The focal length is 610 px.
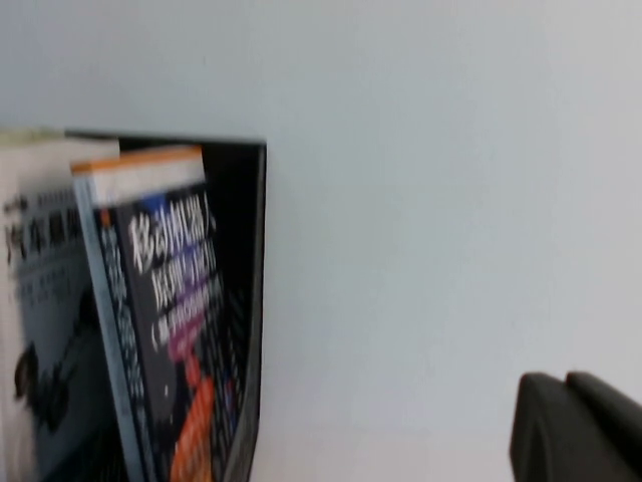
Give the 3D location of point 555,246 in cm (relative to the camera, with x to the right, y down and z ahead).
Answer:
(21.4, -0.7, 55.6)

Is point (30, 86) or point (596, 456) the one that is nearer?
point (596, 456)

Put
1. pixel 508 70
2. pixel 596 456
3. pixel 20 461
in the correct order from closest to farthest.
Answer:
1. pixel 596 456
2. pixel 20 461
3. pixel 508 70

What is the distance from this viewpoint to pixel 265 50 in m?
0.53

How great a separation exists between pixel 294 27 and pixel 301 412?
365 mm

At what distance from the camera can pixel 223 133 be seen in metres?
0.55

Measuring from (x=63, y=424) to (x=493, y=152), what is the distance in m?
0.40

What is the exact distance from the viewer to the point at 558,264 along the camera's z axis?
22.07 inches

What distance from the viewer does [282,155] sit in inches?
21.74

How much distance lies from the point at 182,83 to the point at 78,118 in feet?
0.33

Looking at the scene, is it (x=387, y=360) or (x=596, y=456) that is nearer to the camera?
(x=596, y=456)

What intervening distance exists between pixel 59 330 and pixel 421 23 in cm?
37.1

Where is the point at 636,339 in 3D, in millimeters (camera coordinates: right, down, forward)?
(296, 80, 573)

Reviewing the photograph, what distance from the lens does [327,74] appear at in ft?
1.74

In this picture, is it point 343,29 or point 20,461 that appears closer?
point 20,461

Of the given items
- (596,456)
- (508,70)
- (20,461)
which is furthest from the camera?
(508,70)

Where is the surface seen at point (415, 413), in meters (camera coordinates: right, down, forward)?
(0.096, 0.159, 0.609)

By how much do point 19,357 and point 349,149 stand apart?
1.037ft

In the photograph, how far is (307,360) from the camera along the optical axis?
603 mm

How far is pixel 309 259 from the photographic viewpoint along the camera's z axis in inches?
22.81

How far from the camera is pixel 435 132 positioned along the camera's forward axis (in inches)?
21.08

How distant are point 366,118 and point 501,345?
251 millimetres

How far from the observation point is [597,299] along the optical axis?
1.858 feet
